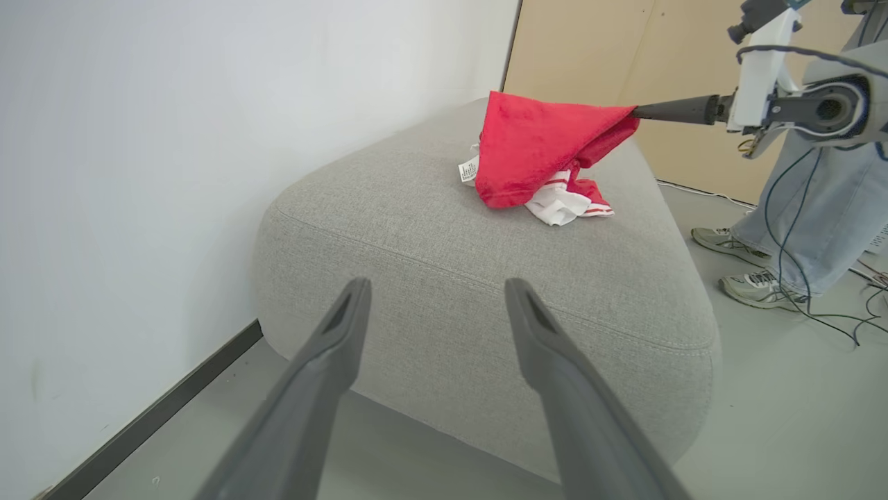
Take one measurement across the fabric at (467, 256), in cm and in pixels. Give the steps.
Physical size ≈ 47.9 cm
Endpoints: (296, 182), (717, 365)
Size in the image = √((717 − 296)² + (365 − 182)²) = 459 px
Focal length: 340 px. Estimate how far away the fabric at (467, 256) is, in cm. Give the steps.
Distance = focal length × physical size / size in the image = 340 × 47.9 / 459 = 35.5 cm
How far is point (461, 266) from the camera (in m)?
0.33
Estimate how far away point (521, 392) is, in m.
0.32
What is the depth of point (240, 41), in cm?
39.0
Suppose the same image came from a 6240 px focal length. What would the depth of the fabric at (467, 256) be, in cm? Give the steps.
Distance = focal length × physical size / size in the image = 6240 × 47.9 / 459 = 651.2 cm
